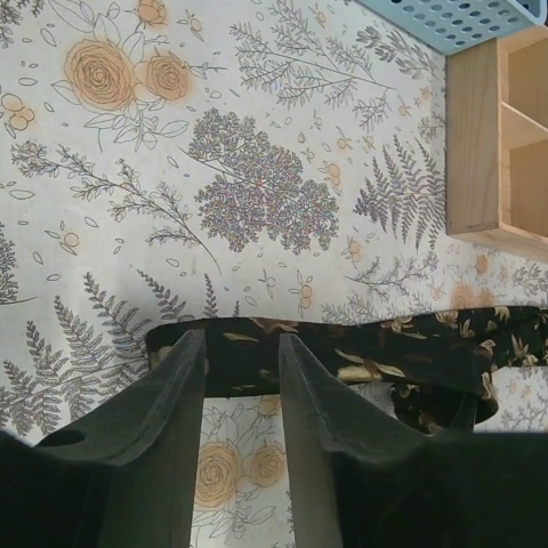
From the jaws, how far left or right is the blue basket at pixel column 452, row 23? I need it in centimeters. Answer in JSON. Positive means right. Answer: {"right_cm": 17.1}
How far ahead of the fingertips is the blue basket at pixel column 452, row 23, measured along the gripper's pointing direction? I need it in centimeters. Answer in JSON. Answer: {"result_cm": 34.6}
